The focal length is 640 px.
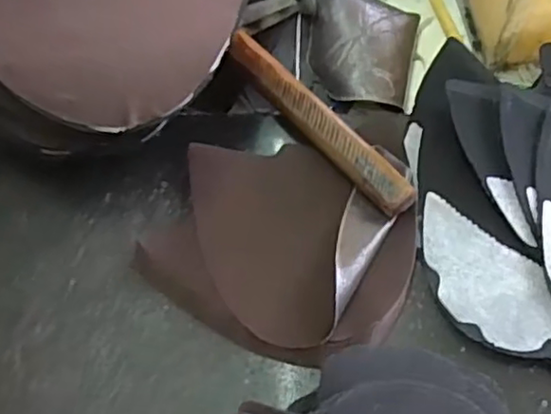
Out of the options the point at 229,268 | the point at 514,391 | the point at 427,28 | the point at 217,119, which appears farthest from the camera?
the point at 427,28

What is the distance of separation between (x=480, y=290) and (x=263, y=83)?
0.668 ft

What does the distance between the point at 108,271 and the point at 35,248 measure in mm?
49

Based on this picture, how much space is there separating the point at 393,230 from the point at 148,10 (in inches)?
8.13

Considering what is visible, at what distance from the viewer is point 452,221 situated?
1.313 ft

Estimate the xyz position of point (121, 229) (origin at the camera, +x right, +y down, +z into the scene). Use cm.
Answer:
(-9.9, 1.4, 43.0)

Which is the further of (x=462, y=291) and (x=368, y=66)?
(x=368, y=66)

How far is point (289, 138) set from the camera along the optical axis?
0.442 meters

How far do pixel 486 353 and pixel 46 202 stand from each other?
294 millimetres

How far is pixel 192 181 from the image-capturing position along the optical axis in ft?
1.428

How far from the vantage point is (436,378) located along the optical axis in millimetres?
318

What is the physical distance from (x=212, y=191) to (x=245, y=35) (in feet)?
0.410

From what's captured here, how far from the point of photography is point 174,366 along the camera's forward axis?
38.9cm

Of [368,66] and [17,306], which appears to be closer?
[17,306]

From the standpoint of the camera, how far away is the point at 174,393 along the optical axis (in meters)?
0.383

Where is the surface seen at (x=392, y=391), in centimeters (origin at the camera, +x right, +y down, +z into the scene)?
(5.5, 8.5, 29.8)

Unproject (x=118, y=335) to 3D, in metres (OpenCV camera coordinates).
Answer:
(-0.093, 0.077, 0.401)

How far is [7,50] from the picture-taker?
394 millimetres

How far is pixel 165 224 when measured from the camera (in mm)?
427

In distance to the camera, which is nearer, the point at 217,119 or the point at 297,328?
the point at 297,328

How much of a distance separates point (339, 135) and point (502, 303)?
0.147m

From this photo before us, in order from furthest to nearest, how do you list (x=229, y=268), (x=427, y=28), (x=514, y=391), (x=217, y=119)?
(x=427, y=28)
(x=217, y=119)
(x=229, y=268)
(x=514, y=391)

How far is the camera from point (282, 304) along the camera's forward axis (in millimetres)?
388
